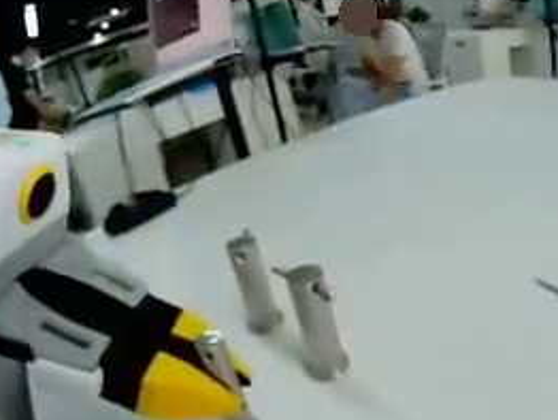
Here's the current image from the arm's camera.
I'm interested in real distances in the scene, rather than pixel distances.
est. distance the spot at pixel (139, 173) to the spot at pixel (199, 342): 6.5 ft
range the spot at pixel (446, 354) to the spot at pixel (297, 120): 7.4 ft
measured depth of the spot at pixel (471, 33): 10.8 ft
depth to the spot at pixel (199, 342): 0.6 ft
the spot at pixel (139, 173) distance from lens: 6.8 ft
